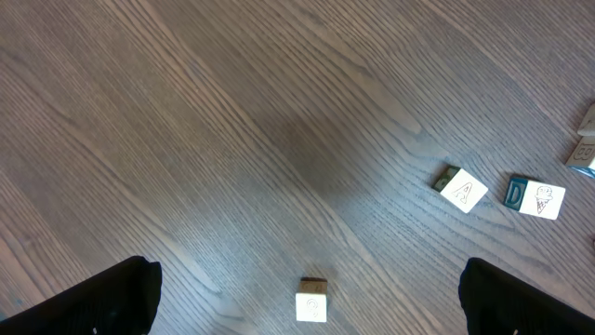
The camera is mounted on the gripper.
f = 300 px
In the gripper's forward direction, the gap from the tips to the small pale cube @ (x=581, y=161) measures 0.17 m.
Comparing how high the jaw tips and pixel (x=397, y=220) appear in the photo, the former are lower.
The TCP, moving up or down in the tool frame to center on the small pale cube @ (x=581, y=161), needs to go 0.04 m down.
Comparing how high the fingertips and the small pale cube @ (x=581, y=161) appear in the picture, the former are lower.
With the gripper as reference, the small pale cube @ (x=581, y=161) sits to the right.
